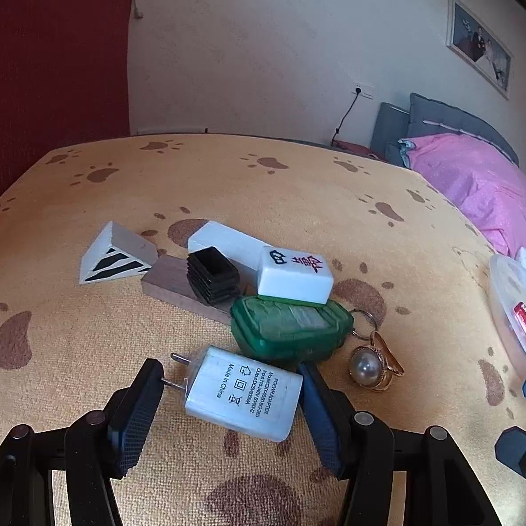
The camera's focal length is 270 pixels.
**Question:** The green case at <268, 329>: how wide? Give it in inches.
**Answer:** About 1.1 inches

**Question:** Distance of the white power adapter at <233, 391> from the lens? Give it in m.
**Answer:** About 0.099 meters

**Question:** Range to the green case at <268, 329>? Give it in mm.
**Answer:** About 126 millimeters

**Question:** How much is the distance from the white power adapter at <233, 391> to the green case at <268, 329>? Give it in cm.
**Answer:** About 3.8 centimeters

